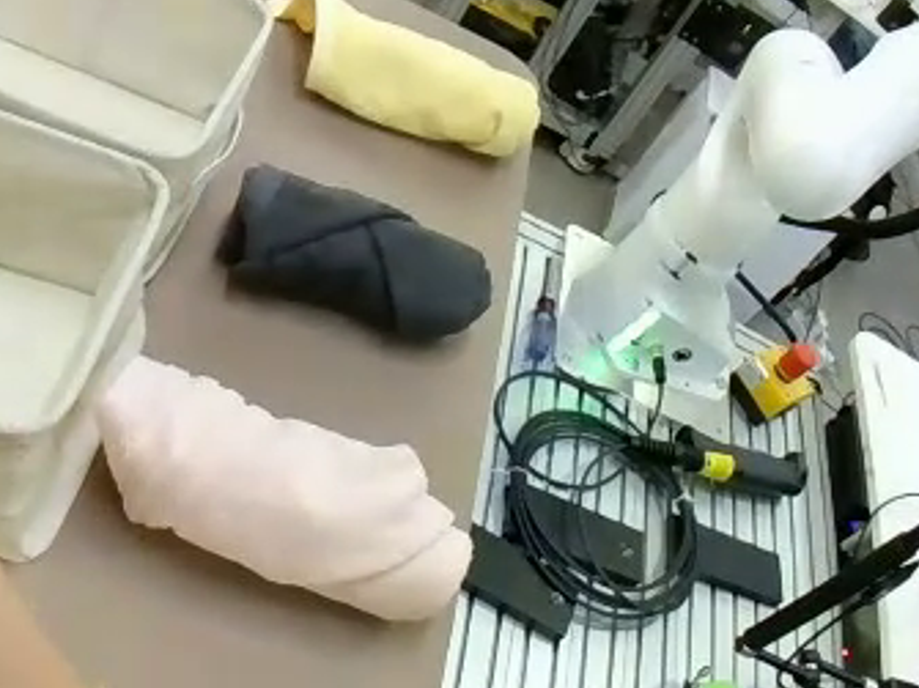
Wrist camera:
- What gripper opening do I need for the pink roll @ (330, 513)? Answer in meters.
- 0.093 meters.
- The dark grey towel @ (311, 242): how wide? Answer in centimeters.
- 8.7 centimeters.
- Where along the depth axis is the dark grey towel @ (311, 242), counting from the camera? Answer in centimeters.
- 71.0 centimeters.
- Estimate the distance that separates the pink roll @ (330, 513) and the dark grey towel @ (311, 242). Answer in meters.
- 0.234 meters.
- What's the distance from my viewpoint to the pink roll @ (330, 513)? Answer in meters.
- 0.569 meters.
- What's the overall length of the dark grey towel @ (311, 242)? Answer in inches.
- 8.2 inches.
